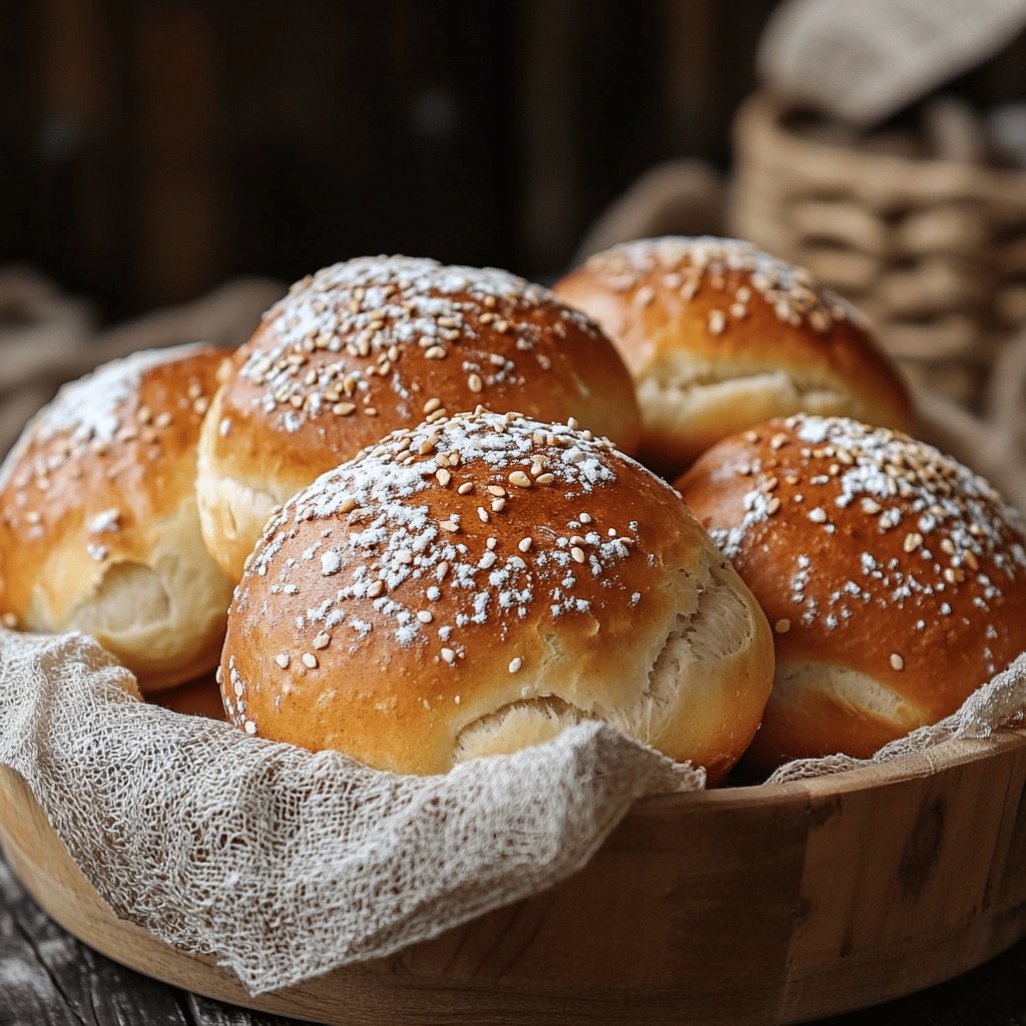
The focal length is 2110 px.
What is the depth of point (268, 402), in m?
0.44
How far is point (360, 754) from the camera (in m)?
0.38
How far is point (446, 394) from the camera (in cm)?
43.8
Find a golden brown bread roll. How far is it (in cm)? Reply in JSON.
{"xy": [492, 604], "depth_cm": 37.8}
